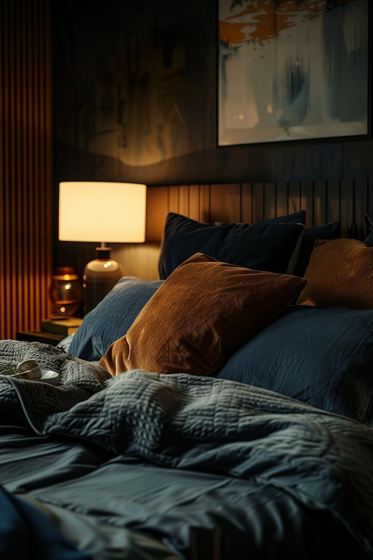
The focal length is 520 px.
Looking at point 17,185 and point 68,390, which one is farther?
point 17,185

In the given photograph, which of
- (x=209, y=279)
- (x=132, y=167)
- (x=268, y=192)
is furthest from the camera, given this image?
(x=132, y=167)

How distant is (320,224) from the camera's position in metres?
2.33

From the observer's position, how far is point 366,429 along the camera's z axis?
3.47ft

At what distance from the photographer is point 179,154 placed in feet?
9.31

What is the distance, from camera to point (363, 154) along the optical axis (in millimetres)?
2277

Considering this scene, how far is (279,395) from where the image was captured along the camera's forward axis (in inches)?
46.4

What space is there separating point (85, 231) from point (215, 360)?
4.65ft

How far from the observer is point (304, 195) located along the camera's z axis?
93.3 inches

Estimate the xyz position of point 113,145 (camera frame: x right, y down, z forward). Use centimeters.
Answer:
(-43, -80, 309)

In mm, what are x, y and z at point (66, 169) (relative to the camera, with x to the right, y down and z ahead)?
(-768, -707, 3328)

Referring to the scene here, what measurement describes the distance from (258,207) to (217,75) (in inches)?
28.6

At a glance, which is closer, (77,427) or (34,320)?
(77,427)

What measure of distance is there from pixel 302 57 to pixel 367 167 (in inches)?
23.3

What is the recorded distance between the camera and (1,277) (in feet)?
10.4

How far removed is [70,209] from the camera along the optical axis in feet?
8.84

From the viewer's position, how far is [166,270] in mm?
2184

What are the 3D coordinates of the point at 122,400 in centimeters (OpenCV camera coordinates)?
(-13, 24, 104)

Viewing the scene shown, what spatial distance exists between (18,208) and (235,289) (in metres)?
2.10

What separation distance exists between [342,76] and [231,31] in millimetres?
637

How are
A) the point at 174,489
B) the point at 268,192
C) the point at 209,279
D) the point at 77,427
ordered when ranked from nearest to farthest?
the point at 174,489 < the point at 77,427 < the point at 209,279 < the point at 268,192

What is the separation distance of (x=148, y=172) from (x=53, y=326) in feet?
3.34

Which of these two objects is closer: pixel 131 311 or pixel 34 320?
pixel 131 311
